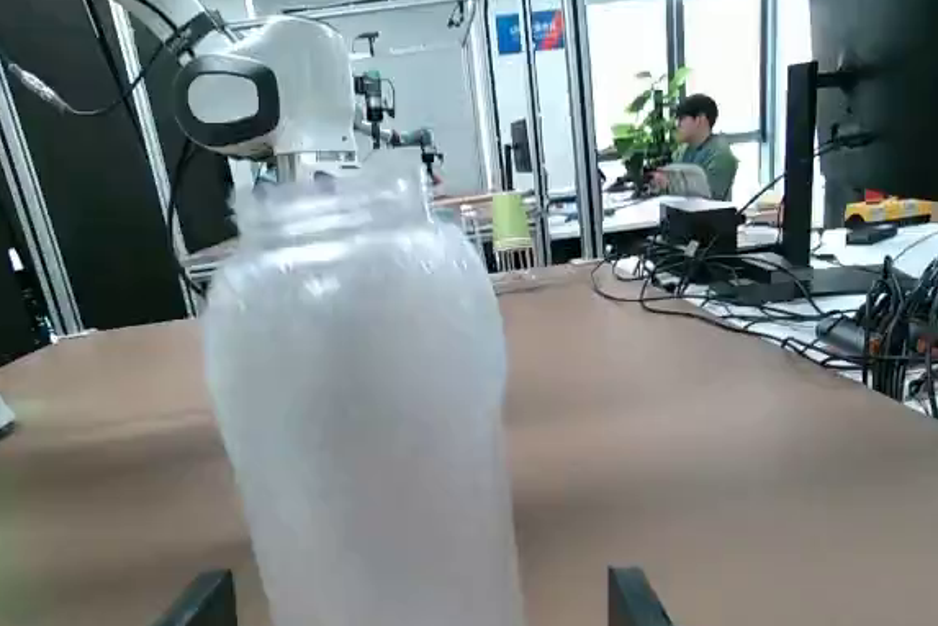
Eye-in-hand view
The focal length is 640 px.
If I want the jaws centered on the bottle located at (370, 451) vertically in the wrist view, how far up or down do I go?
Up by 30 millimeters.
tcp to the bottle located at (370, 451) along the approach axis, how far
Around 8 millimeters.
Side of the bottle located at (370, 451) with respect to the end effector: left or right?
Left.
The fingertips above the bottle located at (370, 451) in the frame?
No.
